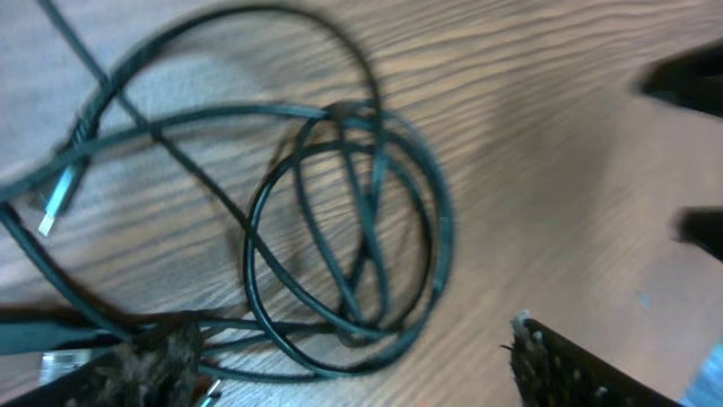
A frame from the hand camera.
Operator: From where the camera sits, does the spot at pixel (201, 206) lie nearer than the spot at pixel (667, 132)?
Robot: Yes
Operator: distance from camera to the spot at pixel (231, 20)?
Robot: 0.157 m
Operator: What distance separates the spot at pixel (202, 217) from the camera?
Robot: 0.156 m
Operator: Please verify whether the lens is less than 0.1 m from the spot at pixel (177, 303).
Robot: No
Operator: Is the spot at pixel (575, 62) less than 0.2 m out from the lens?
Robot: No
